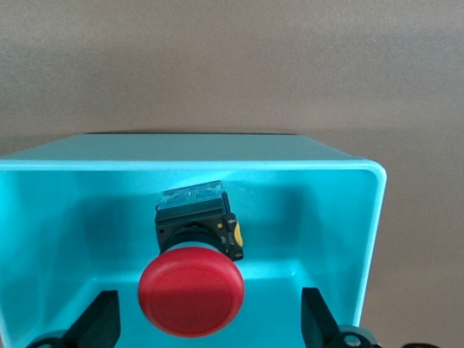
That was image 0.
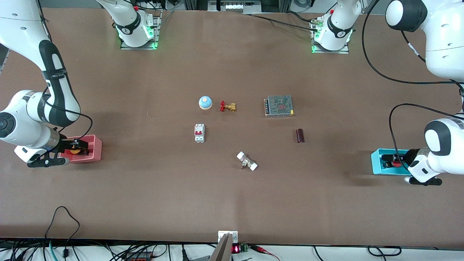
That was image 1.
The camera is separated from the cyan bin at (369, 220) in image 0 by 12 cm.
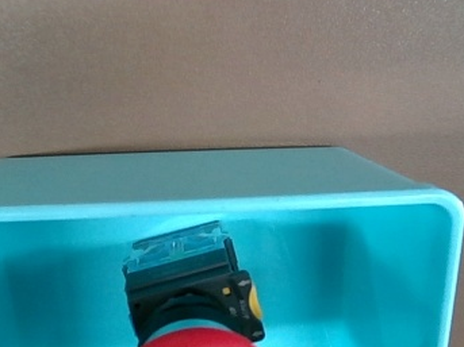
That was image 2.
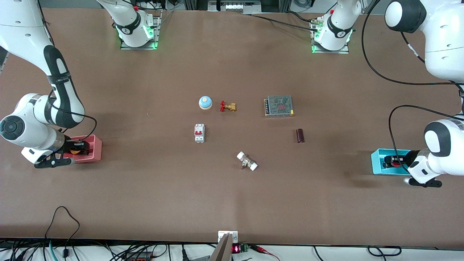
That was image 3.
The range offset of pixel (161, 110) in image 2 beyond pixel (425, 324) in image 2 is 4 cm.
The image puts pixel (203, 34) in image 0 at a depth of 16 cm.
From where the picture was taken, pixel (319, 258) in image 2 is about 20 cm away.
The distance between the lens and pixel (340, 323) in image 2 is 21 cm.
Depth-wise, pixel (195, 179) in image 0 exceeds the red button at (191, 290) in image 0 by 7 cm.
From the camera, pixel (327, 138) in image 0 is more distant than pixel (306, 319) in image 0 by 4 cm.
